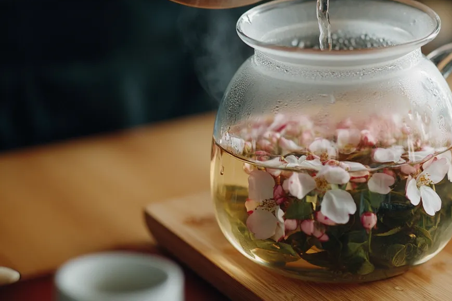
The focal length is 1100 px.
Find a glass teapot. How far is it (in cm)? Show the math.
Position in the image: (346, 139)
Opposite edges: (281, 271), (416, 1)
Span in pixels = √((416 − 281)² + (271 − 1)²) = 302 px
Actual span ≈ 13.3 cm
Distance = focal length × actual span / span in pixels = 1100 × 13.3 / 302 = 48.4 cm
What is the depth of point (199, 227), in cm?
56.3
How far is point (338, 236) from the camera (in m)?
0.468
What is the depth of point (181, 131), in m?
0.714
